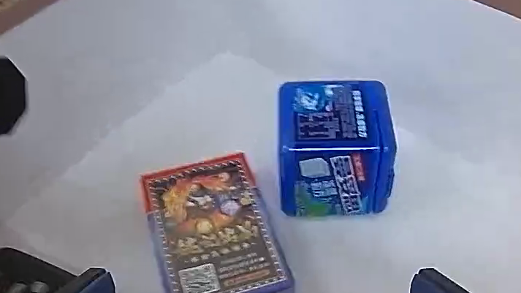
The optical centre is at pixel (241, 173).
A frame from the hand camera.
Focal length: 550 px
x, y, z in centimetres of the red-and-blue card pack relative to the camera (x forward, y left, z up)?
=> (26.6, 2.3, -4.4)
